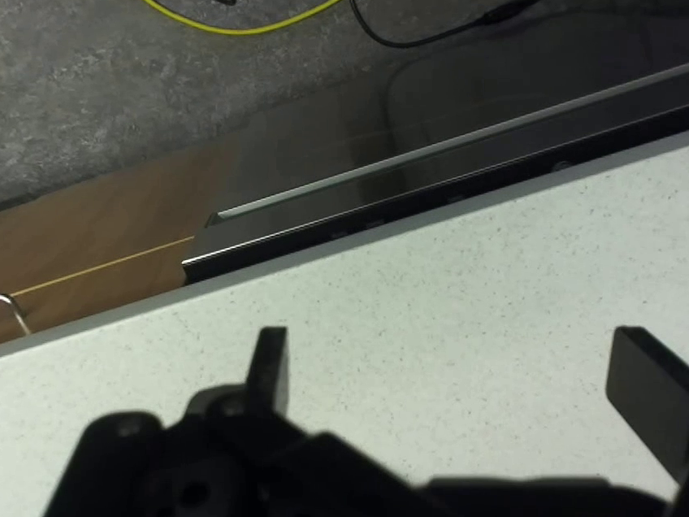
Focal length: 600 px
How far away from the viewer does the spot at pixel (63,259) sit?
685 mm

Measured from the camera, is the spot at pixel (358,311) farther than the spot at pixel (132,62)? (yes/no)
No

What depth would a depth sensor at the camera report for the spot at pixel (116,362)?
456 mm

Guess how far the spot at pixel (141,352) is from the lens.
454 mm

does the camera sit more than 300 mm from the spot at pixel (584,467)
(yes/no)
Yes

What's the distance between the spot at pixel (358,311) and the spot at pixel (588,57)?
465 mm

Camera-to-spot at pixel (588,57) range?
707 mm

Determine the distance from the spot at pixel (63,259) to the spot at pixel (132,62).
648 mm

